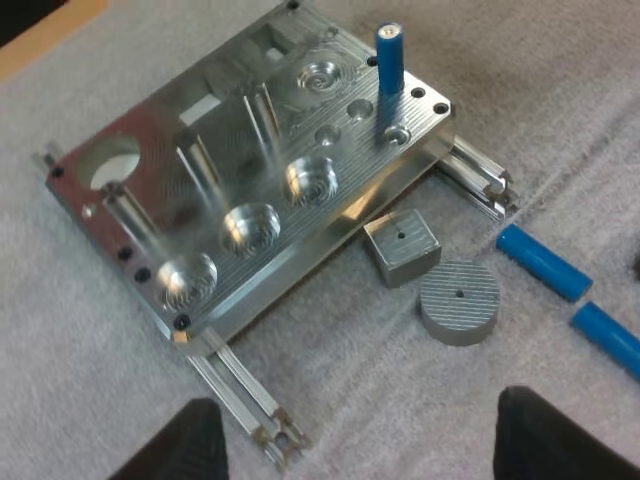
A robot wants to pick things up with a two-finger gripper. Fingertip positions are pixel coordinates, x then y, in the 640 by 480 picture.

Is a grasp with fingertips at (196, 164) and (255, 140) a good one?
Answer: No

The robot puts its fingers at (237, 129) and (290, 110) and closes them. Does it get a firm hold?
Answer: Yes

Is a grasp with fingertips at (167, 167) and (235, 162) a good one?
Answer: Yes

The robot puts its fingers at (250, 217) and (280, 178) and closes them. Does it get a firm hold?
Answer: No

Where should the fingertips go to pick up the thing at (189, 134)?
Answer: [[173, 181], [226, 154]]

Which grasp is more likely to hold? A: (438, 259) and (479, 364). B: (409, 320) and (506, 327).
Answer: B

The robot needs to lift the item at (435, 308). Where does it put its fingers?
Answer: [[404, 302], [513, 312]]

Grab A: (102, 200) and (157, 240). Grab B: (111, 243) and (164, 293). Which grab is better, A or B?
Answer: A

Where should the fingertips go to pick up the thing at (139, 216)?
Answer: [[130, 252], [134, 184]]

